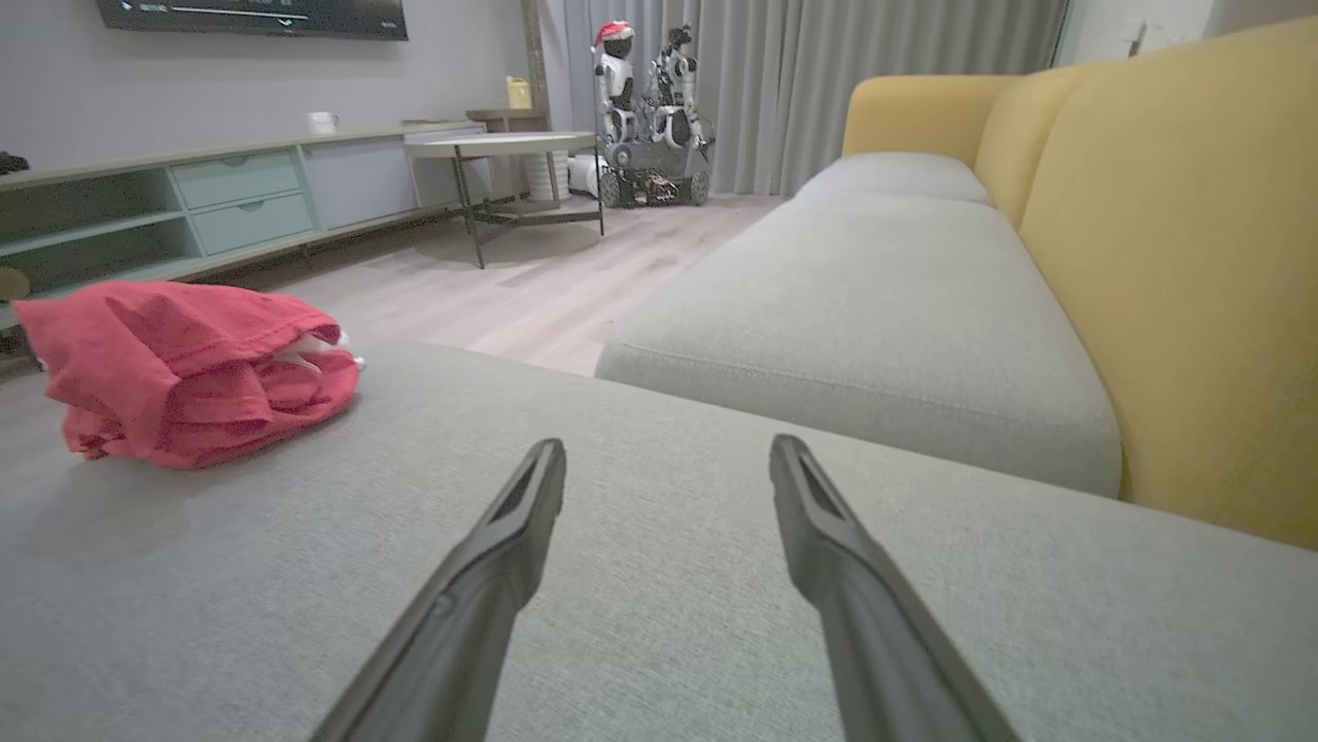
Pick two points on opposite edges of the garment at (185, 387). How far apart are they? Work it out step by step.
Real size ≈ 12.3 cm
Edges: (184, 468), (187, 285)
Size in pixels = sqrt((187 - 184)^2 + (468 - 285)^2) = 183 px
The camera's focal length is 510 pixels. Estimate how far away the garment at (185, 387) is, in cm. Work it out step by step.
Distance from the camera = focal length * real size / size in pixels = 510 * 12.3 / 183 = 34.3 cm
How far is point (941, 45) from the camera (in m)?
2.783
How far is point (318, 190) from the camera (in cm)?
197.4
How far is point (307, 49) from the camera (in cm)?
208.3
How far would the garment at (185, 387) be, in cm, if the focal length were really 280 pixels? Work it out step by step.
Distance from the camera = focal length * real size / size in pixels = 280 * 12.3 / 183 = 18.8 cm
